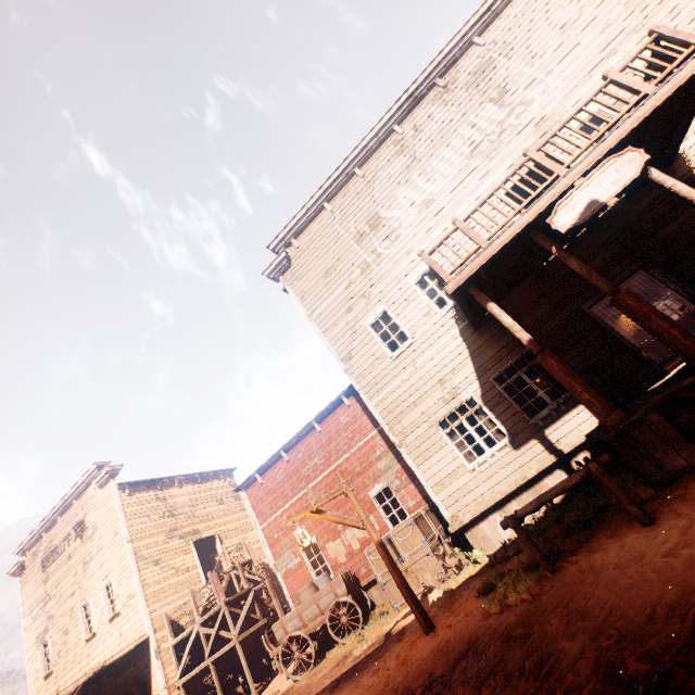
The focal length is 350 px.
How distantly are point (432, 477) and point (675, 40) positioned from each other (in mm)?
10471

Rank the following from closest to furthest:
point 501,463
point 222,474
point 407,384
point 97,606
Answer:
point 501,463 < point 407,384 < point 97,606 < point 222,474

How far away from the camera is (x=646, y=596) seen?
3277 mm

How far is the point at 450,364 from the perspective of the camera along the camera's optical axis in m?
10.2

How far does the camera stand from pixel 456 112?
11.7 metres

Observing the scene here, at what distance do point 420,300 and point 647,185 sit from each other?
20.5ft

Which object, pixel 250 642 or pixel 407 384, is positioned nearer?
pixel 407 384

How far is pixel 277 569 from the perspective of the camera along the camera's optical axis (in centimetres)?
1474

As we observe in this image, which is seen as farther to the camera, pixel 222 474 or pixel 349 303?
pixel 222 474

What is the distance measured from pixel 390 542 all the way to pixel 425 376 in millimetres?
5398

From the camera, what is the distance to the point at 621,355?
27.1 ft

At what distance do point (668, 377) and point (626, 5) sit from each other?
10.6m

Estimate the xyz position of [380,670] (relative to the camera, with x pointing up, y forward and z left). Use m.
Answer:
(-5.98, 6.43, -0.61)

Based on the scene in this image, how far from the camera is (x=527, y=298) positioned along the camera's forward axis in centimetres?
953

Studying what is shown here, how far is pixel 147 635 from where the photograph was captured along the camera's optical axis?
14711mm

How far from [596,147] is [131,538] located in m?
22.5

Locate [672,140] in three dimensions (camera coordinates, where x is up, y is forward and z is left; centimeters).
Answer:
(471, 791, -741)

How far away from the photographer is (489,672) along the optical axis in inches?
153

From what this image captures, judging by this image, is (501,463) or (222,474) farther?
(222,474)

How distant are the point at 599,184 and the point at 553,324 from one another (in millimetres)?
3753

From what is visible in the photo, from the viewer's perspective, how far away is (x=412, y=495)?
41.8 feet

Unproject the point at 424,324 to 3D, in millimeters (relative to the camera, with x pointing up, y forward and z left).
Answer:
(724, 10773, -2374)

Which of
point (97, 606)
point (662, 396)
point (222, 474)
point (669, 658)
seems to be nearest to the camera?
point (669, 658)
